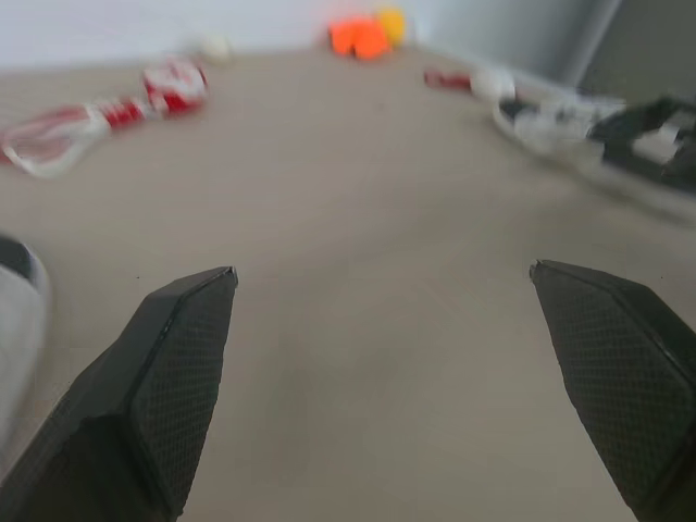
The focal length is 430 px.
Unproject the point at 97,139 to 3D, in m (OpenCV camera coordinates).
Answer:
(-0.226, -0.105, 0.375)

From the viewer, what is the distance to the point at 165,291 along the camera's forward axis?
0.078 meters

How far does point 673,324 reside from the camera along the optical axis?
0.066 metres

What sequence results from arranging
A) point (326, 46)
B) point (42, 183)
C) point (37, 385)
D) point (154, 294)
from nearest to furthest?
point (154, 294) < point (37, 385) < point (42, 183) < point (326, 46)

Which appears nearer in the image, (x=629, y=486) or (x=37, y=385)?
(x=629, y=486)

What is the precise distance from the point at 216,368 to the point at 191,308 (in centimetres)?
2.0

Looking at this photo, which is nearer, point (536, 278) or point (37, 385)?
point (536, 278)

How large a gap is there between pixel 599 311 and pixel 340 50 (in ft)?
2.482

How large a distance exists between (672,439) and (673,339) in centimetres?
1.4

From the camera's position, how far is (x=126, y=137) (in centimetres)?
38.8

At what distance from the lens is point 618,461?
71 mm

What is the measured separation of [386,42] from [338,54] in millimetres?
93

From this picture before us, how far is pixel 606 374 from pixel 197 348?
2.86 inches

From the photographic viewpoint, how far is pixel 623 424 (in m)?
0.070

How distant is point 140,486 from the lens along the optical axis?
2.36 inches

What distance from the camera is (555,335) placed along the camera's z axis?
94mm

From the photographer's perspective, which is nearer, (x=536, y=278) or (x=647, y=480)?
(x=647, y=480)

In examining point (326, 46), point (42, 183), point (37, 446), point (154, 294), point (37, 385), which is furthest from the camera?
point (326, 46)

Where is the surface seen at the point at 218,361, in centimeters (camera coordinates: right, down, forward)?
(-2.8, 2.2, 9.0)

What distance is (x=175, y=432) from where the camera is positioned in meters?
0.067

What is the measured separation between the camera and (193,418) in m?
0.074

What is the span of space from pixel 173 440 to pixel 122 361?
0.015 metres

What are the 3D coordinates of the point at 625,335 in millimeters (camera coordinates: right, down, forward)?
(45, 13, 70)
